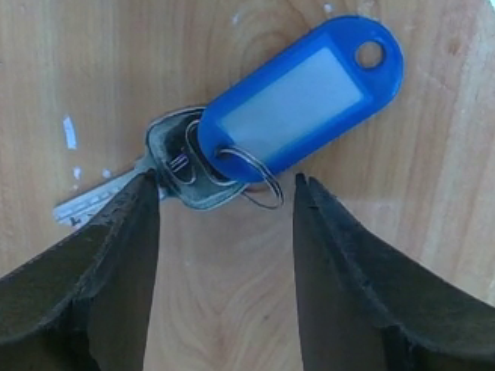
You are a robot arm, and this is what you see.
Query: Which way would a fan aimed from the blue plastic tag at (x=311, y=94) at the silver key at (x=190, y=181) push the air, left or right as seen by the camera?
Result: left
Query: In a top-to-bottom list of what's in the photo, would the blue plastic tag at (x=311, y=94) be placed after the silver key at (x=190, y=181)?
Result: no
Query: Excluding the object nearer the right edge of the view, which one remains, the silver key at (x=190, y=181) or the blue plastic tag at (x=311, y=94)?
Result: the silver key
